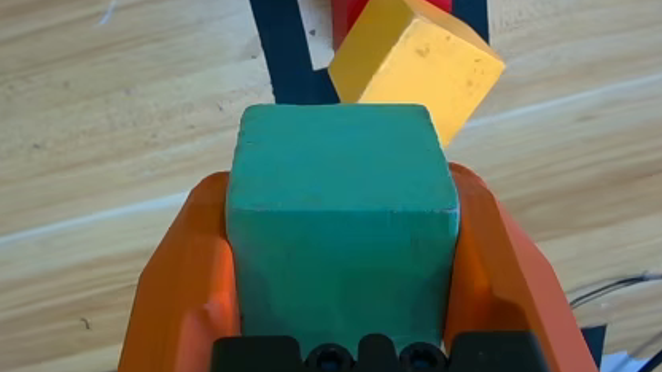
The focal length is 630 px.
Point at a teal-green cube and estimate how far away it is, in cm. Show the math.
Position in the image: (344, 197)
Endpoints: (228, 229), (457, 229)
Size in the image = 457 − 228 = 229 px
Real size ≈ 4.0 cm
Distance = focal length × real size / size in the image = 630 × 4.0 / 229 = 11.0 cm
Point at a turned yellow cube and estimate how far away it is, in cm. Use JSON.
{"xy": [408, 51], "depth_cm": 19.9}
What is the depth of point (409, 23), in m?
0.20
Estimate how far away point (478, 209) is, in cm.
11.6
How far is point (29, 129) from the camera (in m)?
0.29
